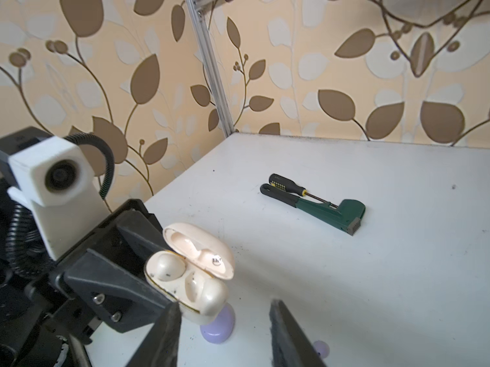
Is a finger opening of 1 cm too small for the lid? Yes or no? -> yes
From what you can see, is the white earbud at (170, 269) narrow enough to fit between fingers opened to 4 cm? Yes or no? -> yes
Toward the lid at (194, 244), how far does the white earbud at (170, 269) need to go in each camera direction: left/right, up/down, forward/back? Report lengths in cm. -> right 1.4, up 1.3, forward 0.8
